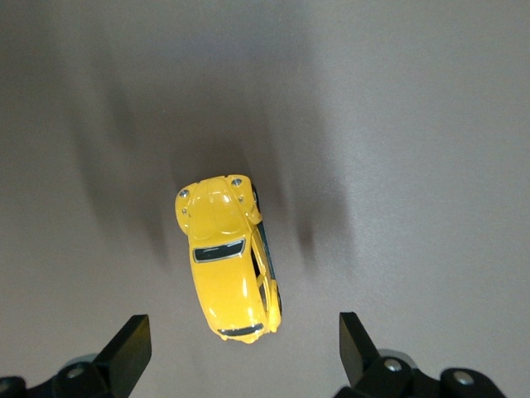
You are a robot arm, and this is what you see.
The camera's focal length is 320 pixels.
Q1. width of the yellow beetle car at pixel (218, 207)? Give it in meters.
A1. approximately 0.043 meters

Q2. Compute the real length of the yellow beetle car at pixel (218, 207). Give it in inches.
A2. approximately 3.7 inches

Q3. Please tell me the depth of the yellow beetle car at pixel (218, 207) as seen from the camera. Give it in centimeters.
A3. approximately 16.8 centimeters

